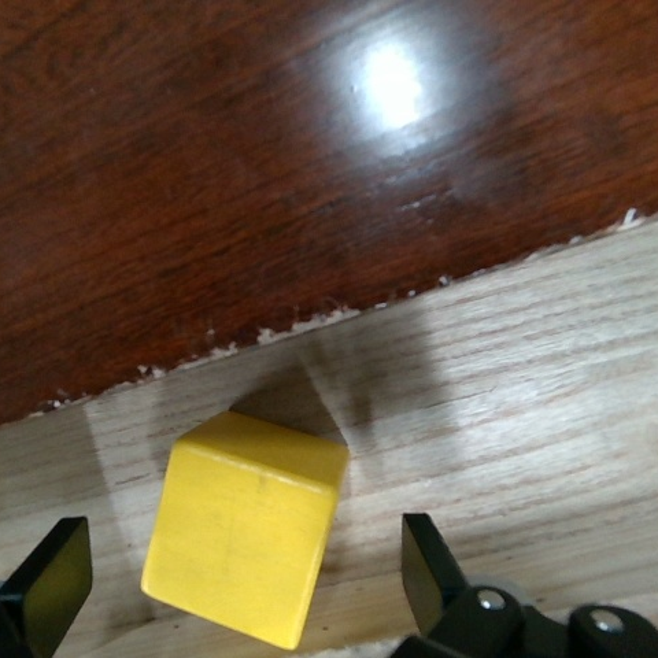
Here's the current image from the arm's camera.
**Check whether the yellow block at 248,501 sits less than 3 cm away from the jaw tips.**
yes

